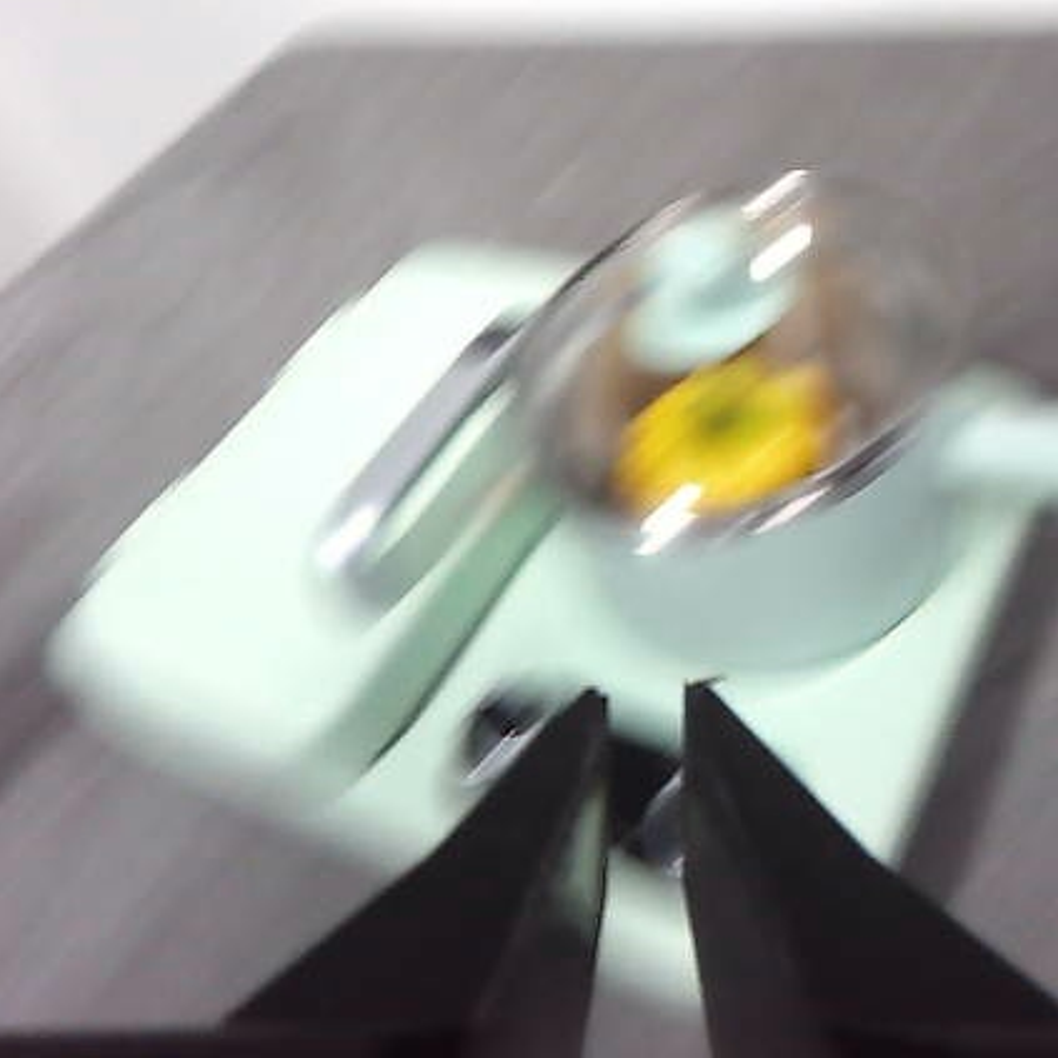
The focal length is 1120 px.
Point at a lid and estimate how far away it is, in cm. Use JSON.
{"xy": [751, 346], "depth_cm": 37.6}
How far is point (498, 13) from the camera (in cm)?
95.7
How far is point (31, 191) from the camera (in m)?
1.403
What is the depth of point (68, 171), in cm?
144.8
